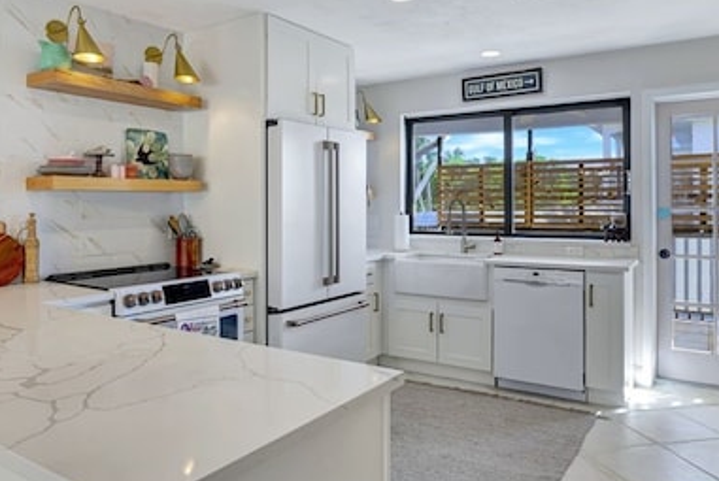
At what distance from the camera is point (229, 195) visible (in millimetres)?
3513

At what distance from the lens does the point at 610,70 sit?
421cm

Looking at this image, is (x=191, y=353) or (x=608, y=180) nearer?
(x=191, y=353)

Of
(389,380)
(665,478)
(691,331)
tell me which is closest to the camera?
(389,380)

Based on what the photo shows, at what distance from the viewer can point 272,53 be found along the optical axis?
11.0 feet

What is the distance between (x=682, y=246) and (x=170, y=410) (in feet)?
13.3

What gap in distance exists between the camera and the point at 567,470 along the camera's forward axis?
2950 millimetres

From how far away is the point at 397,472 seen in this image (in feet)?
9.59

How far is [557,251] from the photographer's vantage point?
444 cm

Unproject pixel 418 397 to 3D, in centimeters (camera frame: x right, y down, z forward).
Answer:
(40, 107, 403)

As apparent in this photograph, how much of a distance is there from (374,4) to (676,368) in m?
3.30

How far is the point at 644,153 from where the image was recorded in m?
4.12

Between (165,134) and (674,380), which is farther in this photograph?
(674,380)

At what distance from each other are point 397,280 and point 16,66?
290cm

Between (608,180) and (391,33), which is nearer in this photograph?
(391,33)

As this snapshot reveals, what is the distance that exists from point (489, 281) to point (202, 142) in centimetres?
220

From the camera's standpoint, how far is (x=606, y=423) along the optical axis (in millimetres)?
3552

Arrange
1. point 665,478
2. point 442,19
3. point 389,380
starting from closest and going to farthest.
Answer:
point 389,380 → point 665,478 → point 442,19

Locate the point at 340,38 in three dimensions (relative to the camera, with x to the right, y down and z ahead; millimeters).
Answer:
(-131, -1361, 3799)

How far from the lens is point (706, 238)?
4088 mm

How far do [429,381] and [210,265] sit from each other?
6.25 feet

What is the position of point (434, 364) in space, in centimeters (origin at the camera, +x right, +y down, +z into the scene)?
(57, 94, 445)

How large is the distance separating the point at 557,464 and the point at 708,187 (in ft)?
7.58
